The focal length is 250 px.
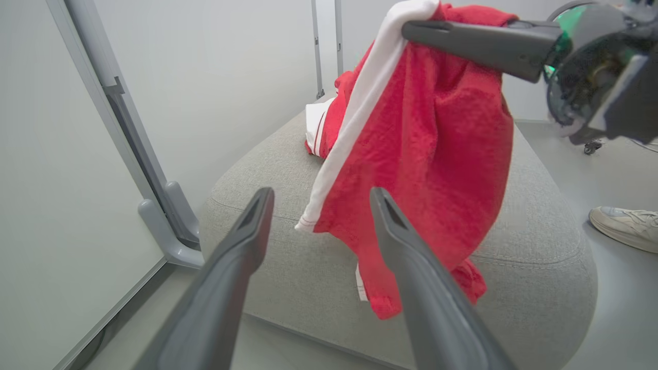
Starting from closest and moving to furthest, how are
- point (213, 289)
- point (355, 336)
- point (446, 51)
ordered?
point (213, 289), point (446, 51), point (355, 336)

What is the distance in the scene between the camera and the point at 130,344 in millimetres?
517

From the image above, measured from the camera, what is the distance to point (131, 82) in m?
0.512

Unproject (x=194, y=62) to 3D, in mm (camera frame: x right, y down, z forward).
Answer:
(-355, -303, 654)

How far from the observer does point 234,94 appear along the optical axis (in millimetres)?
811

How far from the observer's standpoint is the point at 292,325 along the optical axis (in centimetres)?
41.1

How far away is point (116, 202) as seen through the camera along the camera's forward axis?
51.0 cm

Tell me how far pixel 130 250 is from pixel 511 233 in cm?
70.9

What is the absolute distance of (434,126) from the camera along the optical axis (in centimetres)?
16.1

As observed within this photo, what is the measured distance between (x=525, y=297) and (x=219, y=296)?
12.01 inches

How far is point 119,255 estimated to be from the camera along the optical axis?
1.719 ft

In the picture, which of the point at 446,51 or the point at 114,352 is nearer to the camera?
the point at 446,51

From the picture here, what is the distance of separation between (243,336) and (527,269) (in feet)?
1.758

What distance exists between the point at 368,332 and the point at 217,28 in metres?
0.833

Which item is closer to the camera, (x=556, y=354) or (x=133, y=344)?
(x=556, y=354)

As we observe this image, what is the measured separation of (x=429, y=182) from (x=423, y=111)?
1.94 inches

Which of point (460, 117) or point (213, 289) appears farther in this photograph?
point (460, 117)

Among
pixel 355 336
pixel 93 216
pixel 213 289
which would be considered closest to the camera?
pixel 213 289

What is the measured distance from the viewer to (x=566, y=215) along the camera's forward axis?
287 mm

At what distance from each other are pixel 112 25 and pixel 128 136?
0.217 m

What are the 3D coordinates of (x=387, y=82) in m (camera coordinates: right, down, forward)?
(0.040, -0.064, 0.170)

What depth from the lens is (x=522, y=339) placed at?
25.6cm

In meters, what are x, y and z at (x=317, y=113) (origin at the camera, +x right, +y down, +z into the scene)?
(-0.018, -0.104, 0.411)
